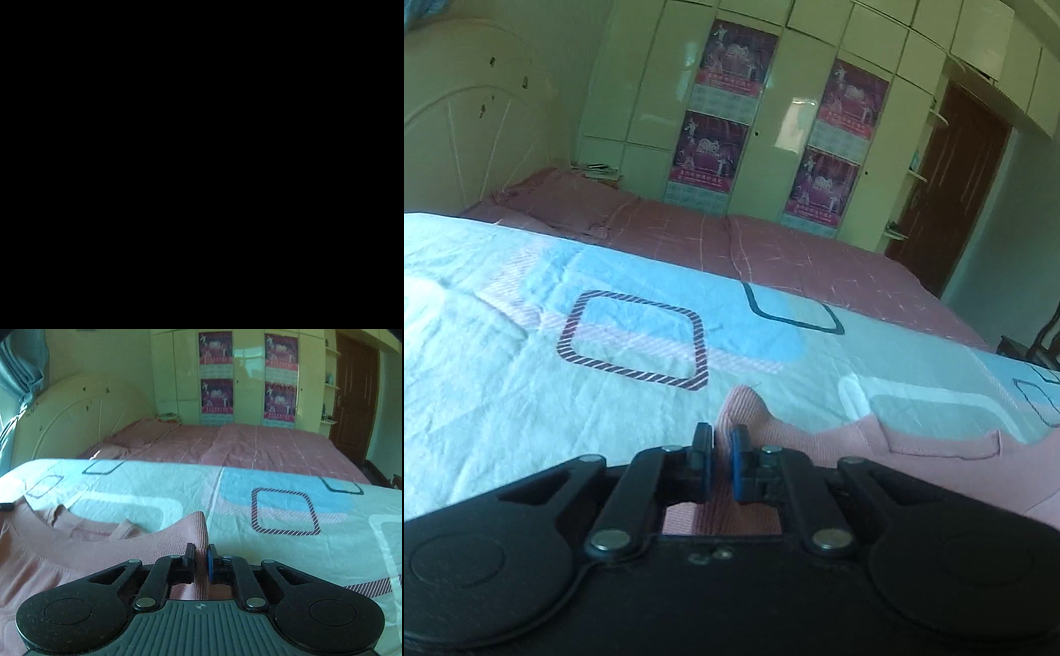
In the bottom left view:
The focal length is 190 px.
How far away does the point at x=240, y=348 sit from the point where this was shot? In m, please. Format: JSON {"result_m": 1.517}
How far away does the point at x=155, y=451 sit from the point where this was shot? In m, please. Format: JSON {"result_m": 1.250}
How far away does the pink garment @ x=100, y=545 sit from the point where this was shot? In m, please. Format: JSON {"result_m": 0.191}
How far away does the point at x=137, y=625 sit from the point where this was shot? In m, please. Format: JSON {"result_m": 0.044}
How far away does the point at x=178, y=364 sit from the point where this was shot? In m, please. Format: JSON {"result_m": 1.774}
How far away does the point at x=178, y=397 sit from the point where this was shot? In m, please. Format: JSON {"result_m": 2.041}
